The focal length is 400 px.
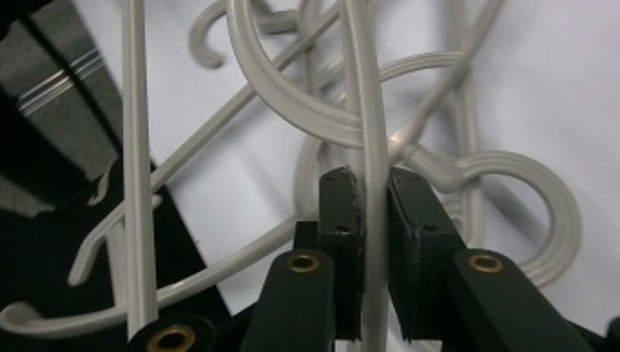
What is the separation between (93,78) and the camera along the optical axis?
1.164 m

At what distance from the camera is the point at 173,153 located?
0.837ft

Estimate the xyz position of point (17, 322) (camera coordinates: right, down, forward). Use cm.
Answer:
(-15.6, 7.8, 21.9)

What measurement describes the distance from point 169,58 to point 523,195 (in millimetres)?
248

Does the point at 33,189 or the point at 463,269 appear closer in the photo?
the point at 463,269

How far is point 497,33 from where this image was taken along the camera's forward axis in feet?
0.767

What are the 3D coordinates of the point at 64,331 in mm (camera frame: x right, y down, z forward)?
(-124, 79, 207)

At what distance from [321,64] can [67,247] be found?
0.730 ft

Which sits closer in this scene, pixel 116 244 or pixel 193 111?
pixel 116 244

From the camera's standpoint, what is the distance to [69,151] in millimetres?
1074

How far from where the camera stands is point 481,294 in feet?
0.196

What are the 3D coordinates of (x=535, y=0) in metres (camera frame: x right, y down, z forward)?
(0.141, -0.110, 0.237)

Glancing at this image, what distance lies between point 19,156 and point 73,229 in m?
0.205

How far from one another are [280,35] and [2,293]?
0.815 ft

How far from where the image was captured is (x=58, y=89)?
1.170m

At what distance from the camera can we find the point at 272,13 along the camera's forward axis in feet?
0.887

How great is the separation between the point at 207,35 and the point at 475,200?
0.219 meters

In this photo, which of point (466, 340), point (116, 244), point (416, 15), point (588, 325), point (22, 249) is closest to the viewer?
point (466, 340)

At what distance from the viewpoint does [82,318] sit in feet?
0.672

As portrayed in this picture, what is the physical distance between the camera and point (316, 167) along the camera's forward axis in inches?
8.45

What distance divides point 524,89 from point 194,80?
0.209 meters

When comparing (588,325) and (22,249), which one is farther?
(22,249)

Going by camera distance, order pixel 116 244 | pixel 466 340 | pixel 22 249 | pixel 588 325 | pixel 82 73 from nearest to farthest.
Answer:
pixel 466 340
pixel 588 325
pixel 116 244
pixel 22 249
pixel 82 73
